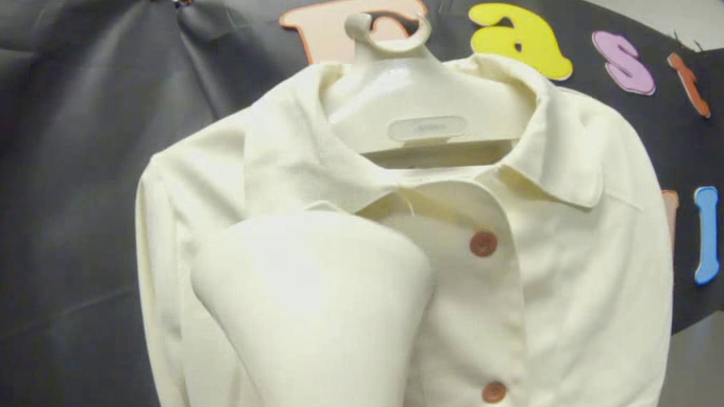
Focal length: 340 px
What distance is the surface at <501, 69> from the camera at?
Maybe 23.6 cm.
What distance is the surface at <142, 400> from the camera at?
Maybe 27.4 cm.
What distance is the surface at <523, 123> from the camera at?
Maybe 20.7 cm.
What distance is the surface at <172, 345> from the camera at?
Maybe 18.7 cm.
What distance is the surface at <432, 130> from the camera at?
Maybe 21.1 cm.
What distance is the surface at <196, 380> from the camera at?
Maybe 17.0 cm.
